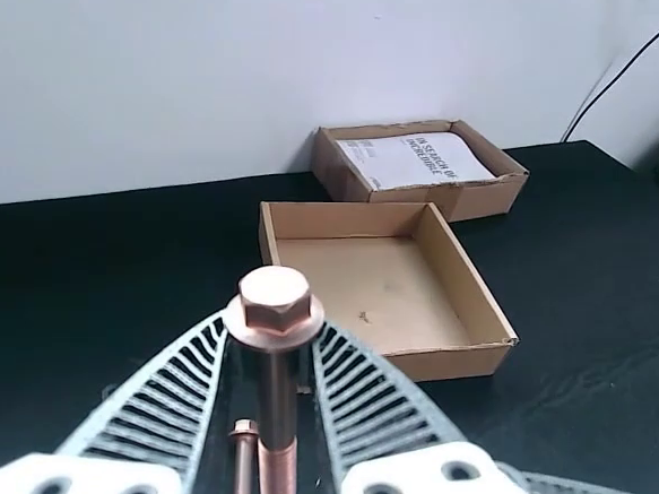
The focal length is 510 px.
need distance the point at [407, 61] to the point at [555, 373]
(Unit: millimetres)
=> Straight line: 324 mm.
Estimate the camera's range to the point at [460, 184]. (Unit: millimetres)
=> 489 mm, roughly.
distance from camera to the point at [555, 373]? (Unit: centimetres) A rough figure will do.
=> Roughly 40 cm.
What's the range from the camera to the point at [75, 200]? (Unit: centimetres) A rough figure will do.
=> 41 cm, roughly.
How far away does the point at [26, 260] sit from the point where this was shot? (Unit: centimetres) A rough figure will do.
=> 35 cm.
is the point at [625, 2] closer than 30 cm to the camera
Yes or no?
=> No
